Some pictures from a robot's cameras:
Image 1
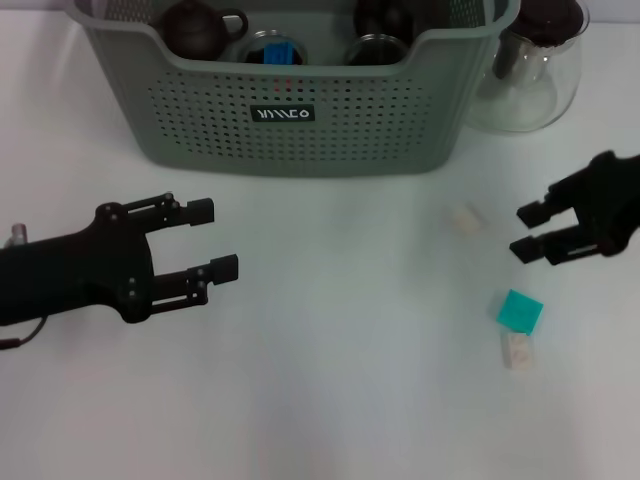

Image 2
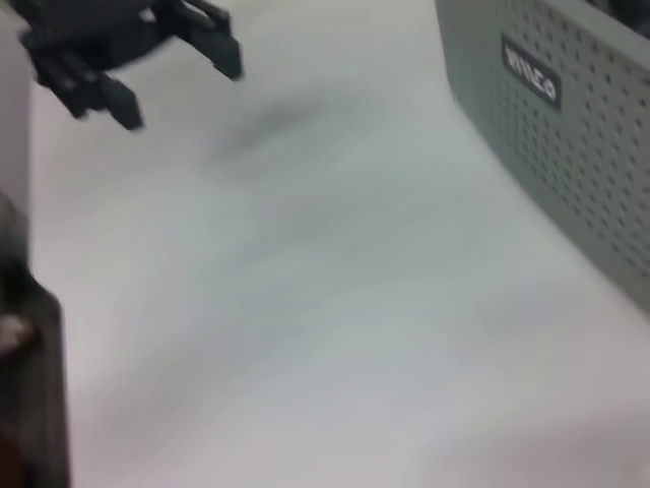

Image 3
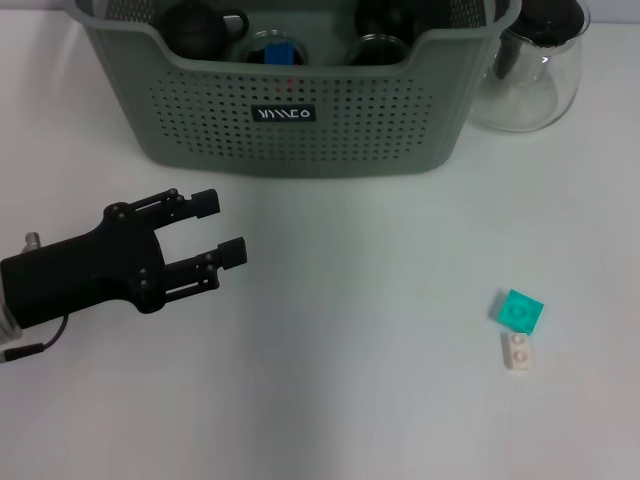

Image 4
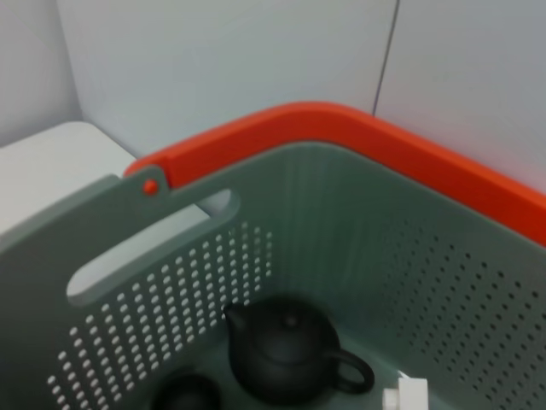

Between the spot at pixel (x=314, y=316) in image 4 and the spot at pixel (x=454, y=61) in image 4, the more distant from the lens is the spot at pixel (x=314, y=316) in image 4.
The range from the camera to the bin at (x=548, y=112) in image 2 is 32 cm.
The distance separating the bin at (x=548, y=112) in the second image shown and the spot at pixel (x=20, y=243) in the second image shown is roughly 168 cm.
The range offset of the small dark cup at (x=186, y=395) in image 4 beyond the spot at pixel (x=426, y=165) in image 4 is 5 cm.
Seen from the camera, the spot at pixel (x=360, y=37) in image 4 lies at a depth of 32 cm.
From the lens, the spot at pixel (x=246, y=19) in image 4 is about 37 cm away.
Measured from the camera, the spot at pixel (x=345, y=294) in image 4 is 40 cm away.
